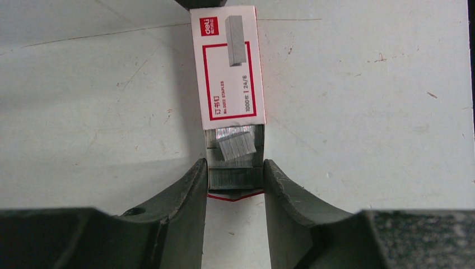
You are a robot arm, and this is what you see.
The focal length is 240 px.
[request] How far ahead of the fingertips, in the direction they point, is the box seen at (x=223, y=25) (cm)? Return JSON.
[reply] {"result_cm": 5}
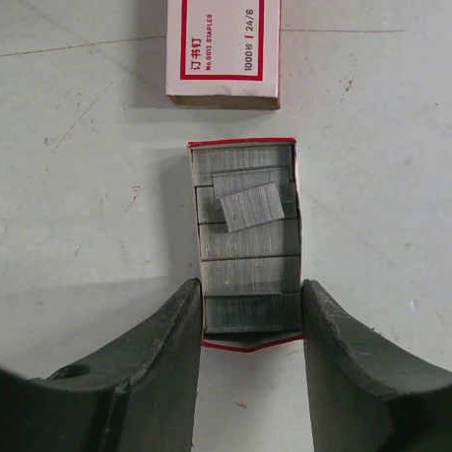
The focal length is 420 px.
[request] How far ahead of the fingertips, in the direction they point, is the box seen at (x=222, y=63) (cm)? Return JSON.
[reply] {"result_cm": 5}
